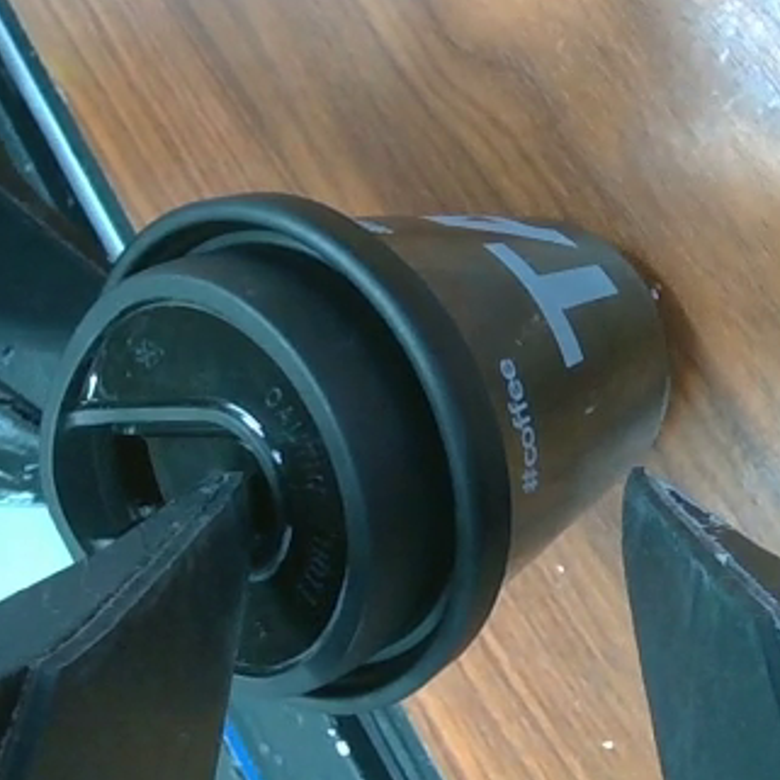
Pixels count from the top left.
Prompt: camera to the cup at column 560, row 358 distance pls
A: 28.6 cm
B: 9.1 cm
C: 16.1 cm
D: 50.9 cm
Response: C

Prompt: Quick one: lateral offset from the jaws to the lid at column 355, row 479? (in cm)
Response: 1.1 cm to the left

Prompt: You're trying to reach the cup at column 560, row 358. Move left or right?
A: right
B: left
Response: A

